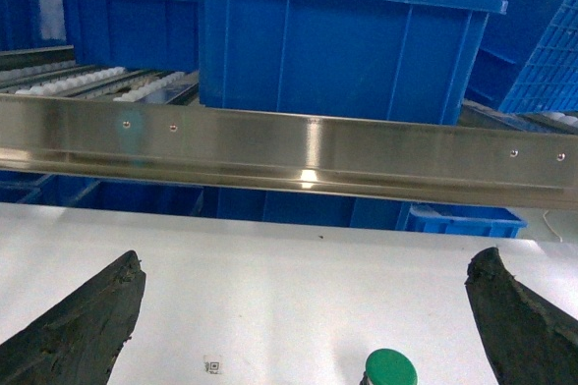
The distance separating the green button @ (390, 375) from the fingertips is 23.0 centimeters.
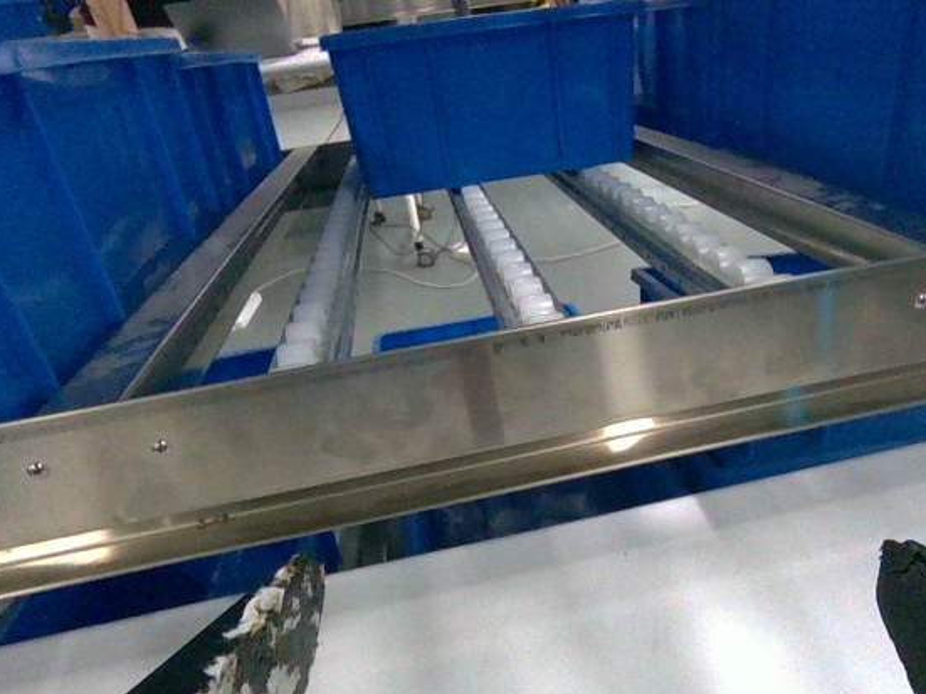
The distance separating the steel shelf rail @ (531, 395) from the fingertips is 25.4 centimeters.
